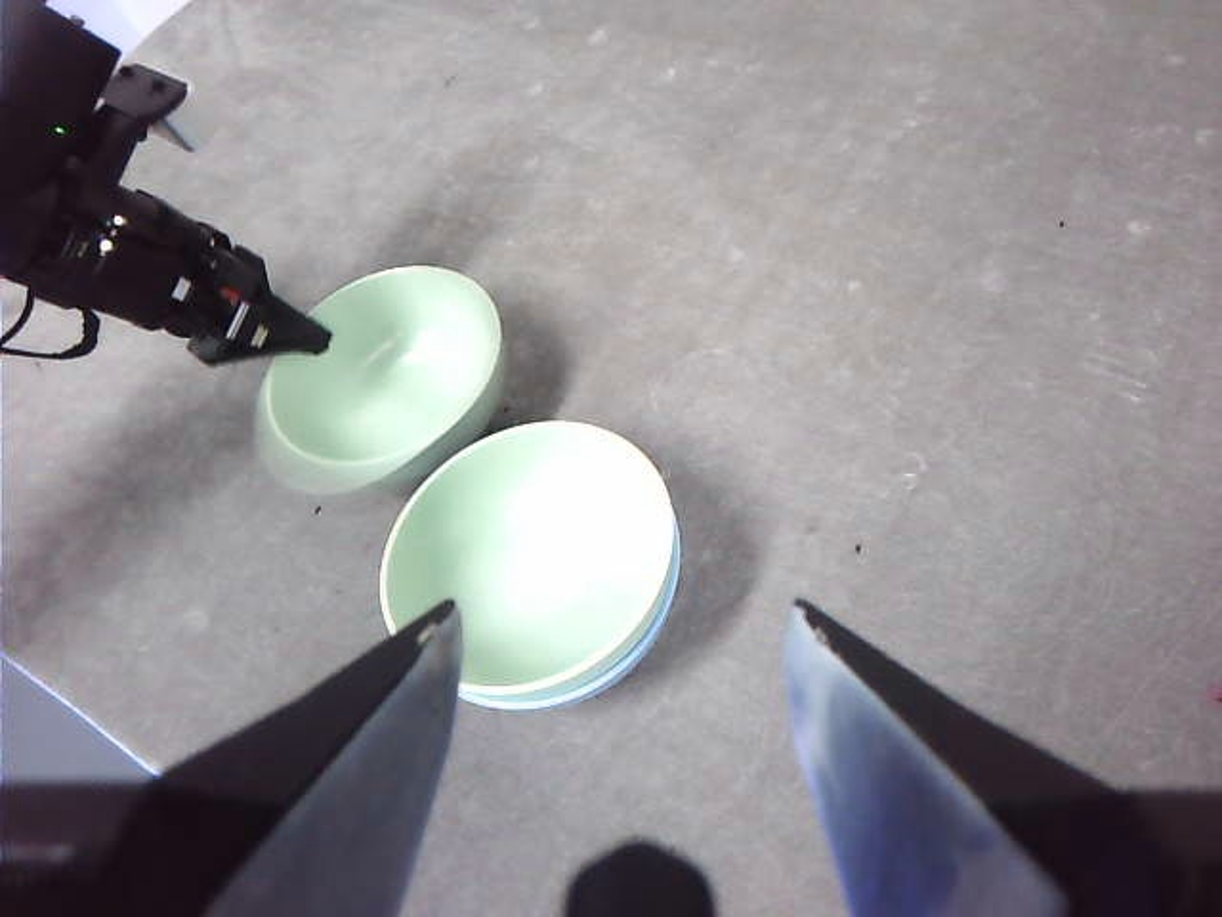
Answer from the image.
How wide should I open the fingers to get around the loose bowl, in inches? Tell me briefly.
Just about 5.4in.
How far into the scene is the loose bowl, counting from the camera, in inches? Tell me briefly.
Approximately 20.7in.
